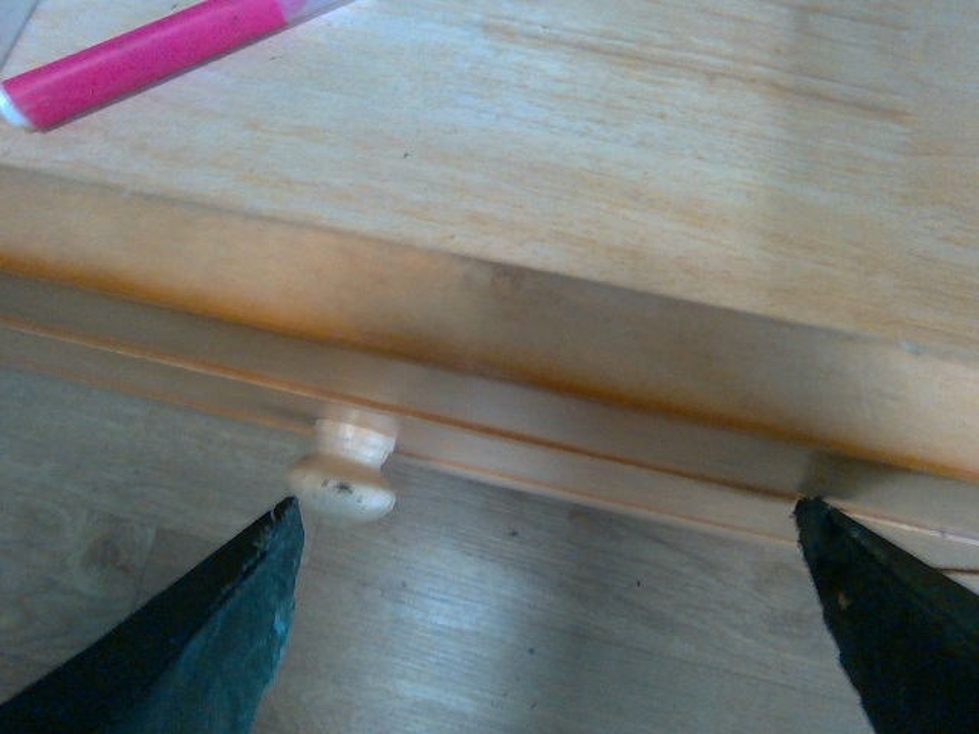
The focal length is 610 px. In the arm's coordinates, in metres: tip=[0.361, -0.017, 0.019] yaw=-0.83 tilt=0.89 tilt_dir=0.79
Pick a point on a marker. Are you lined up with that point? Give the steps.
Marker: at (155, 52)
Spot straight below the gripper: (525, 581)
Offset right in the image ≈ -0.118 m
Offset up in the image ≈ 0.146 m
Image right, in the arm's axes = (cos(yaw), sin(yaw)) = (cos(-0.83), sin(-0.83)) = (0.675, -0.738)
Image up, in the arm's axes = (-sin(yaw), cos(yaw)) = (0.738, 0.675)
Move = offset right × image right + offset up × image up = -0.118 × (0.675, -0.738) + 0.146 × (0.738, 0.675) = (0.028, 0.186) m
New position = tip + move = (0.361, -0.017) + (0.028, 0.186) = (0.389, 0.169) m
Distance to move = √(0.028² + 0.186²) = 0.188 m
Lined up (within 0.02 m)? 0.188 ≥ 0.02, so no
